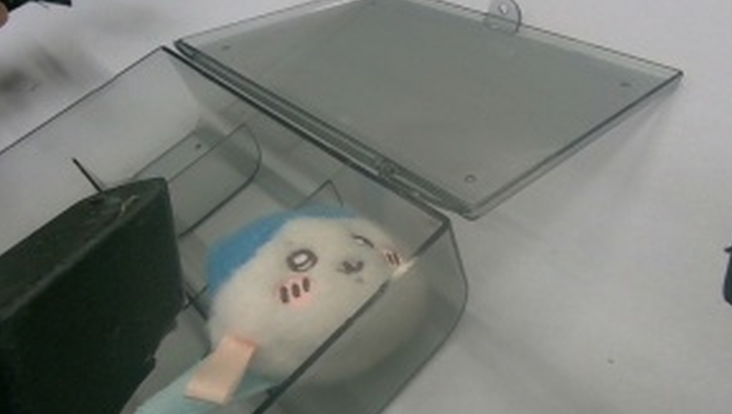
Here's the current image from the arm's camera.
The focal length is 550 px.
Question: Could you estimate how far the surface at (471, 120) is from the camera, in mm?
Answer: Close to 226 mm.

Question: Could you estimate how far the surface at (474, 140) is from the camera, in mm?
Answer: Close to 218 mm.

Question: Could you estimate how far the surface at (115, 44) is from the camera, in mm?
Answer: Close to 374 mm.

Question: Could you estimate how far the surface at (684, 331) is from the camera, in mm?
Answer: Close to 146 mm.

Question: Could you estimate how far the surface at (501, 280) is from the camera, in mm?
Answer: Close to 174 mm.

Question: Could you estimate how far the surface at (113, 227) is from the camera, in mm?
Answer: Close to 65 mm.

